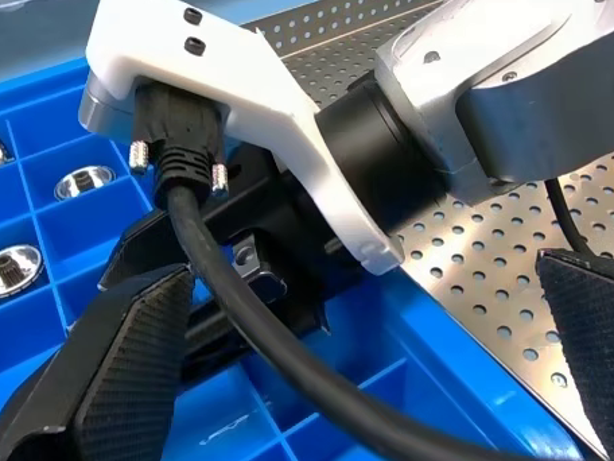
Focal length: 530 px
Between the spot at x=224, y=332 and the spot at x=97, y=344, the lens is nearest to the spot at x=97, y=344.
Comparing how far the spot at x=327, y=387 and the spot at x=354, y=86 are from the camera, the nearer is the spot at x=327, y=387.
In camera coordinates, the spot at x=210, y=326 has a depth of 15.4 cm.
